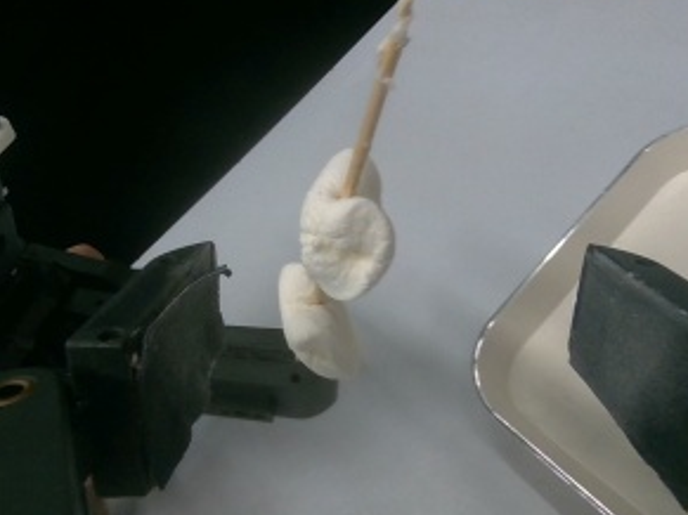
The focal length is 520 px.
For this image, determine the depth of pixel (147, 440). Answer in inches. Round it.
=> Approx. 3 in.
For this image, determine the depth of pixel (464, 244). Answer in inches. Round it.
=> Approx. 10 in.
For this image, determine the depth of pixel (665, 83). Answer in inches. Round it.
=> Approx. 10 in.
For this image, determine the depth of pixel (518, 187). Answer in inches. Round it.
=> Approx. 10 in.
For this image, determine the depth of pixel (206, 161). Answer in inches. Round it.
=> Approx. 41 in.
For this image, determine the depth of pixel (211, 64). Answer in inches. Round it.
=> Approx. 38 in.
